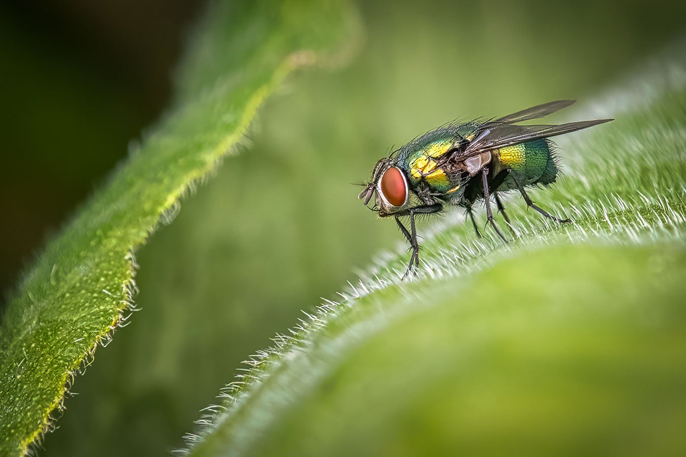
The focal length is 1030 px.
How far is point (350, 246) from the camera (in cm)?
5.1
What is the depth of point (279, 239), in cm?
4.9
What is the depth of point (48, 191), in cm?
5.5
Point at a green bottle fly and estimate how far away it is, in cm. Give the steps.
Position in the image: (468, 168)
Edges: (366, 203), (609, 121)
Apparent size = √((609 - 366)² + (203 - 121)²) = 256 px
True size ≈ 1.1 cm
Distance from the camera = focal length · true size / apparent size = 1030 · 1.1 / 256 = 4.4 cm
